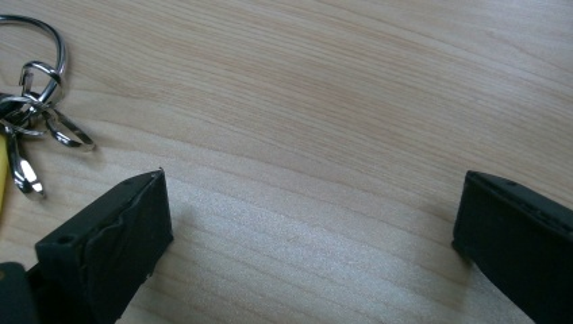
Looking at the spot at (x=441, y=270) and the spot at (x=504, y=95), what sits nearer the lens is the spot at (x=441, y=270).
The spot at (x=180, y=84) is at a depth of 12.6 centimeters.
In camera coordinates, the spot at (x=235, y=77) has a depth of 12.8 centimeters.
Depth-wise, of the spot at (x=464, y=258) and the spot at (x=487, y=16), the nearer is the spot at (x=464, y=258).
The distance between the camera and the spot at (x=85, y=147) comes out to 10.6 centimeters.
